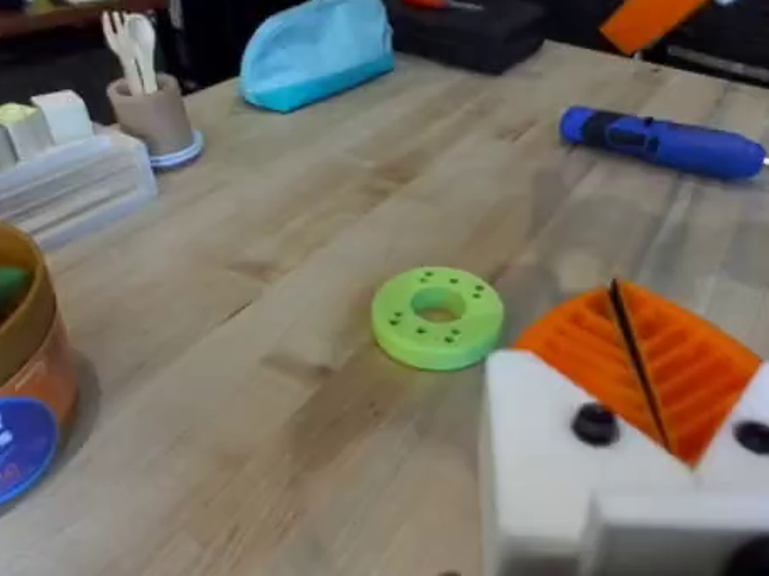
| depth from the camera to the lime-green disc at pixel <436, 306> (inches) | 17.0 |
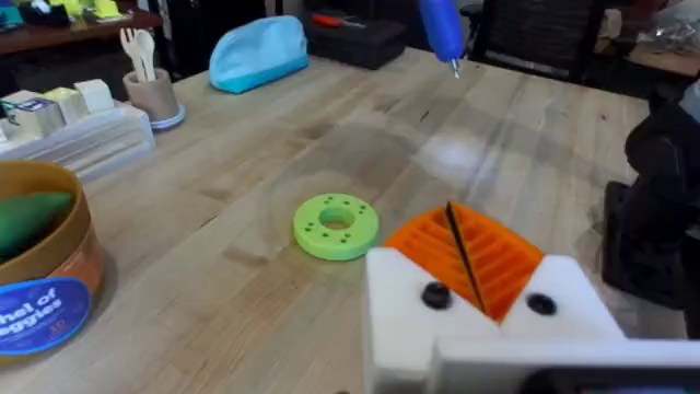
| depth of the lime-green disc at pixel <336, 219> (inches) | 17.0 |
